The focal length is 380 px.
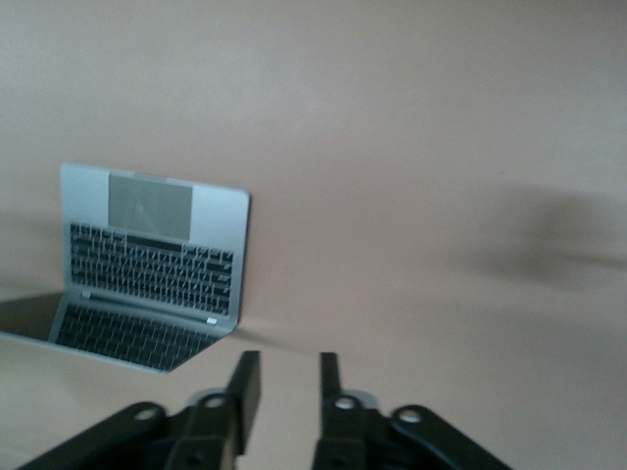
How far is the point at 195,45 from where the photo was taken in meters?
0.505

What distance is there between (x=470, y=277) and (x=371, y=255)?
135 millimetres

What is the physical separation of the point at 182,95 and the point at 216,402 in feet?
1.641

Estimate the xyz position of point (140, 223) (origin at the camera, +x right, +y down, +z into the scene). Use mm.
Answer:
(-264, -19, 569)

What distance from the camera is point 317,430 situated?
600mm

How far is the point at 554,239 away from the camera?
0.479 m

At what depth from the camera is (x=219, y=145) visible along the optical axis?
20.82 inches

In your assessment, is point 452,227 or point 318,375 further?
point 318,375

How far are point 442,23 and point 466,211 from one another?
0.231 metres

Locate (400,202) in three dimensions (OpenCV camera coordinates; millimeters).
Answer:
(112, -46, 503)

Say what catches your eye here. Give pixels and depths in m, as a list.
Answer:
- laptop [152, 264]: 0.581 m

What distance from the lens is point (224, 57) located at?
1.647 ft

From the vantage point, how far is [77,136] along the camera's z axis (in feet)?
1.853

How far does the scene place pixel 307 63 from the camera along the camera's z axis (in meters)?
0.485

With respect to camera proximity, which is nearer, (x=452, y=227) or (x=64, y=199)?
(x=452, y=227)

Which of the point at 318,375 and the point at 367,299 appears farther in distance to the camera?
the point at 318,375

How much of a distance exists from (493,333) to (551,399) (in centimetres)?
12.8

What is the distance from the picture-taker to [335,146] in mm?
502
